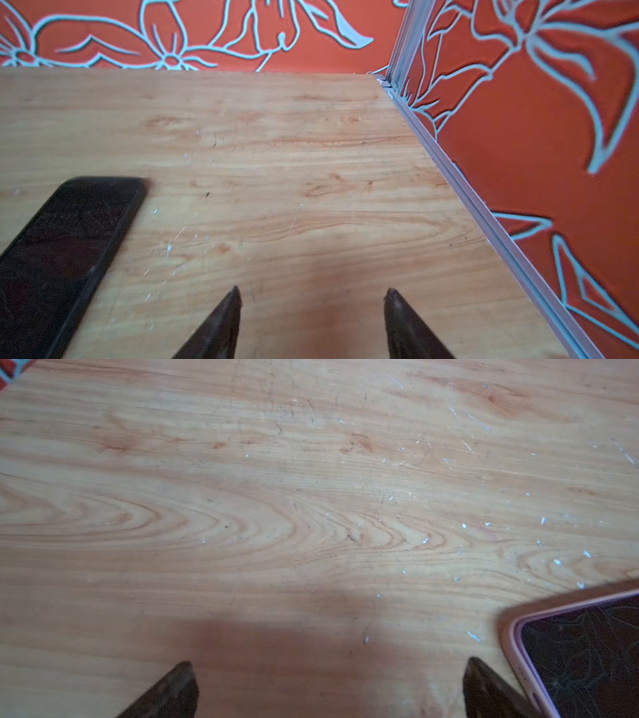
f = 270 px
how much left or right till im lined up with the cased phone at pixel [617, 671]
Reply in plain English. I'd say 6.1 in right.
With 1.7 in more along my pointing direction, would I still be short of the cased phone at pixel [617, 671]? no
